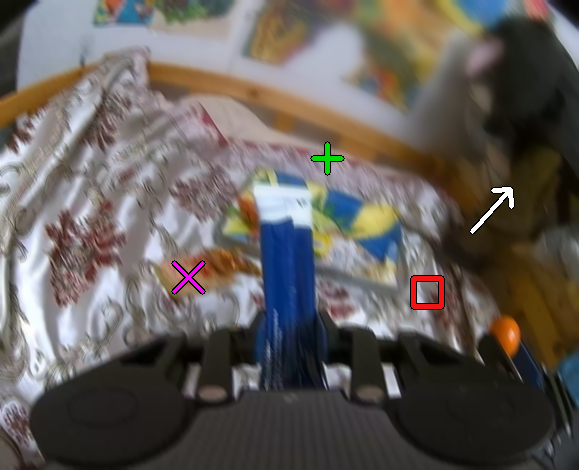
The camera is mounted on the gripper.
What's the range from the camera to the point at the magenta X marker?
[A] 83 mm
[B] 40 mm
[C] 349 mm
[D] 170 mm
[C]

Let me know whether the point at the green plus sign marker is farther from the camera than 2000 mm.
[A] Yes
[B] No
[B]

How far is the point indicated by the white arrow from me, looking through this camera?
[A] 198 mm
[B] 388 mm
[B]

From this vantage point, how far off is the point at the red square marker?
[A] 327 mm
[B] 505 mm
[B]

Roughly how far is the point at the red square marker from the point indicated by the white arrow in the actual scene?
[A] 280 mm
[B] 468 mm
[A]

